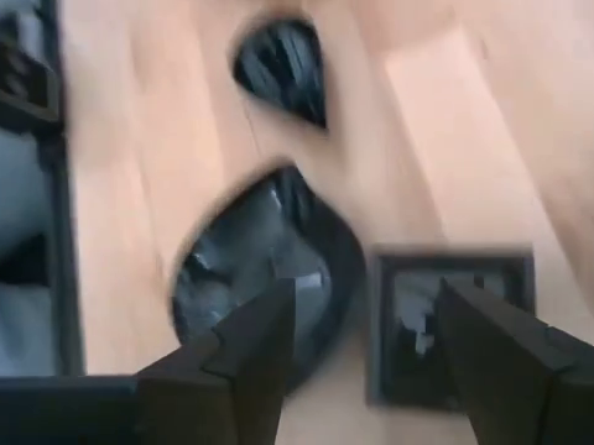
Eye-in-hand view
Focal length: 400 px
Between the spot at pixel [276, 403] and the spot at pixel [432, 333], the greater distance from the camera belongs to the spot at pixel [432, 333].
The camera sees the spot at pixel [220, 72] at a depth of 23.8 cm.
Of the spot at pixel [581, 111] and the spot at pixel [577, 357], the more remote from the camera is the spot at pixel [581, 111].
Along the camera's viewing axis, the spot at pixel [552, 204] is 15.6 cm out.
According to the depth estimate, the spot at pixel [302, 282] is 16.3 cm from the camera.
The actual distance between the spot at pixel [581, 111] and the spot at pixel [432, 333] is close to 11.4 cm.
